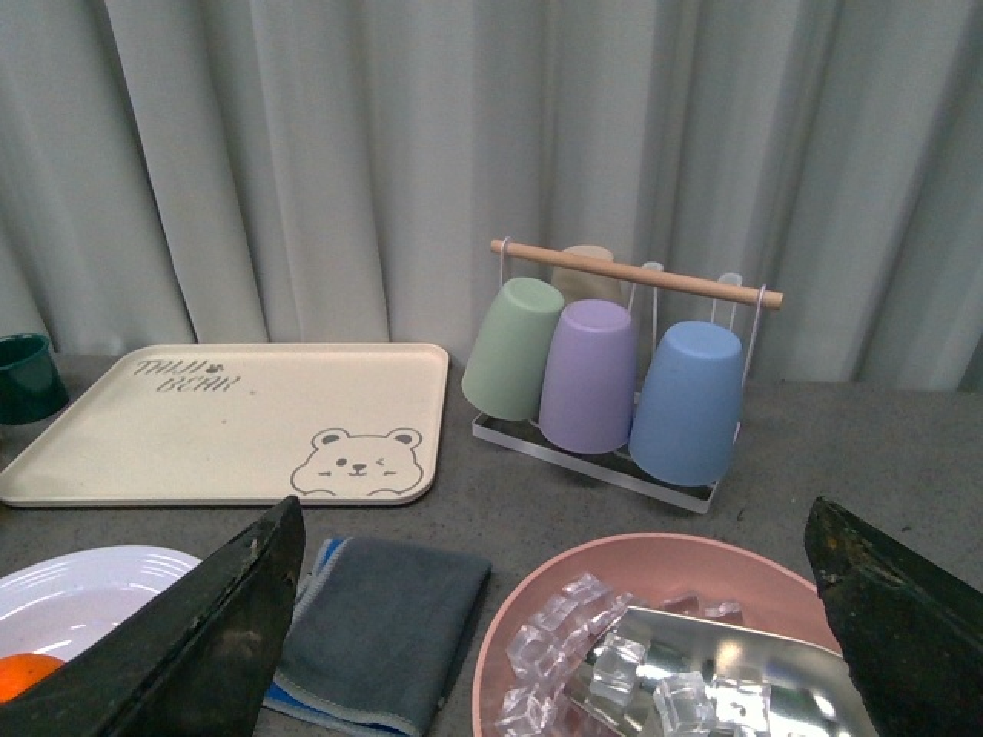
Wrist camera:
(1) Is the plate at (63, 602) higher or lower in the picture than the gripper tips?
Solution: Lower
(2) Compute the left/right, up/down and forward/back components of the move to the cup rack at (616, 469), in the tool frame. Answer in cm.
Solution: 9.7 cm to the right, 25.9 cm down, 33.5 cm forward
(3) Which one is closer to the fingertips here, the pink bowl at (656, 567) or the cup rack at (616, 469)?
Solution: The pink bowl
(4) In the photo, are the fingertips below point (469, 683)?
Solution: No
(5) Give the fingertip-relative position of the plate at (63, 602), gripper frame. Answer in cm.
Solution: 29.0 cm to the left, 25.8 cm down, 19.3 cm forward
